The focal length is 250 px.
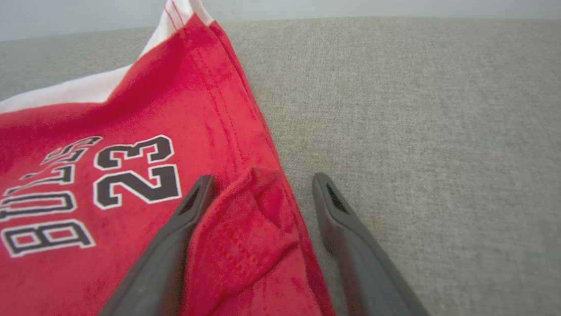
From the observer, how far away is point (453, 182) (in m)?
0.09

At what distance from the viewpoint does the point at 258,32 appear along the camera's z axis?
0.18 meters

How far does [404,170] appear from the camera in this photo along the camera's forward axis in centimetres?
9.2

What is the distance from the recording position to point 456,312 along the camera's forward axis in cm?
6.5

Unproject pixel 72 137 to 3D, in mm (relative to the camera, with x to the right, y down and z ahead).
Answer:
(-108, -11, 122)

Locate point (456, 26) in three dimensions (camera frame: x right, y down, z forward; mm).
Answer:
(99, -74, 143)

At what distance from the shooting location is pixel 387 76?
125mm

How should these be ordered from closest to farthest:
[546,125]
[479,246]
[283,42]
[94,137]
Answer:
[479,246] → [546,125] → [94,137] → [283,42]

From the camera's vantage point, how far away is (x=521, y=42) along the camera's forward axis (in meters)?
0.13

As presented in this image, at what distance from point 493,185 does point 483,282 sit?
0.03 m

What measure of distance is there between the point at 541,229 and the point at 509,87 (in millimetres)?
66

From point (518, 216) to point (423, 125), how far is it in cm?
4.5

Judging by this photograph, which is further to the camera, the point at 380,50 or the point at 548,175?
the point at 380,50

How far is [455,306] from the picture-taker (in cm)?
6.6

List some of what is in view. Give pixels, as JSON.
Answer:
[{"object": "shorts", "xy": [76, 202]}]

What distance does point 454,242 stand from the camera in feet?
0.25

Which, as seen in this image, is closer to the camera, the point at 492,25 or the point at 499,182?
the point at 499,182
